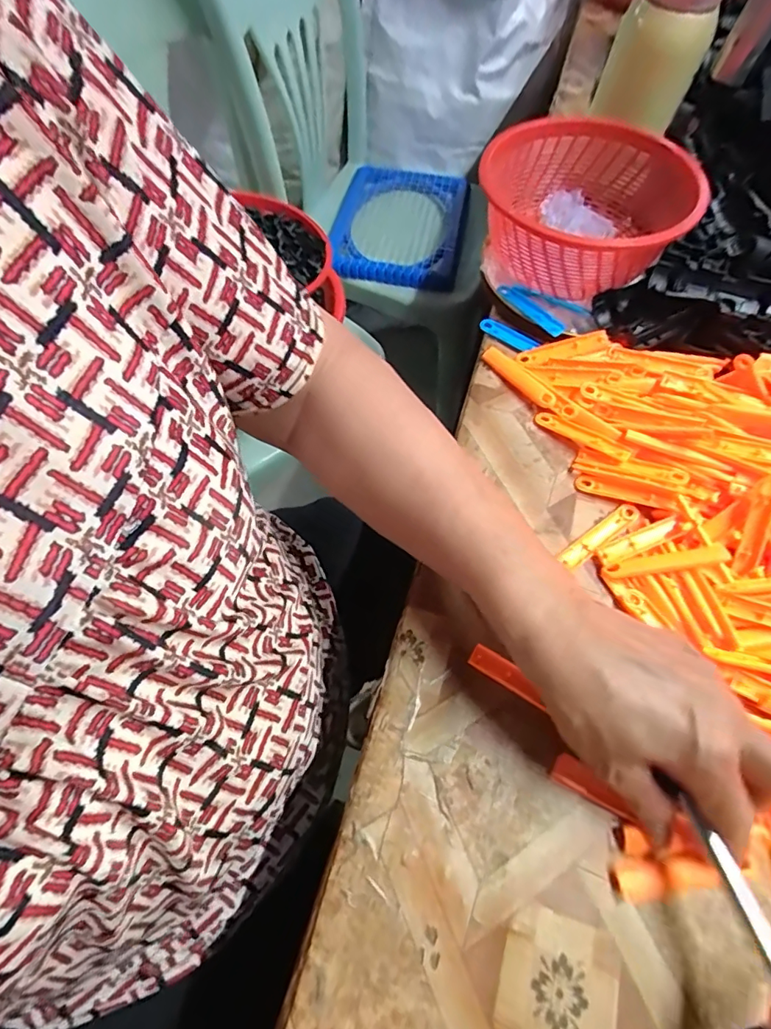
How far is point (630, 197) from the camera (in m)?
0.397
